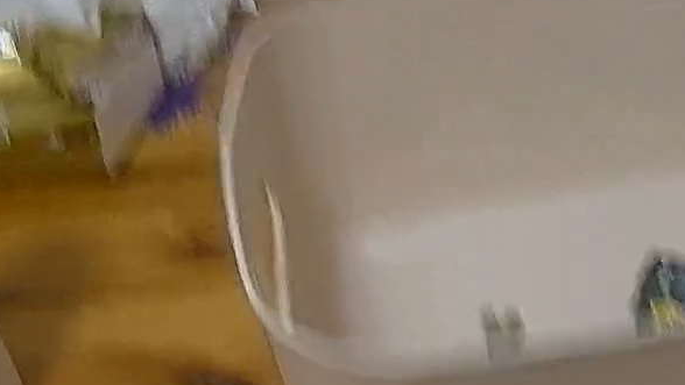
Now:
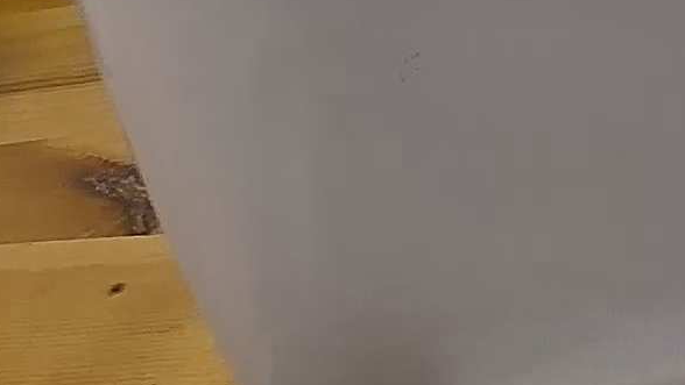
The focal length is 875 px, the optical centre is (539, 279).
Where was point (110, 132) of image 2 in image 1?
[195, 340]
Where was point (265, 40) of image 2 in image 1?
out of view
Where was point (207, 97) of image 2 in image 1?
out of view
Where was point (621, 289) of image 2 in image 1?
out of view
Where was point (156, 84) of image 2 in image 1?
out of view
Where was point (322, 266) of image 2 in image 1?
out of view
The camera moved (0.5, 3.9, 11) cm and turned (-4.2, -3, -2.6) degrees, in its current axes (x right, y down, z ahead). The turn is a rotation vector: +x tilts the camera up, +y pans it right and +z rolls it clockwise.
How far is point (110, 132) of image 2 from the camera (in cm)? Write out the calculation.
Same point in image 1: (195, 340)
Lens distortion: too large to triangulate
Estimated depth ≈ 23.7 cm
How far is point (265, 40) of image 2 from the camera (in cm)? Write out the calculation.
Same point in image 1: out of view, so can't triangulate
Estimated depth ≈ 7.9 cm
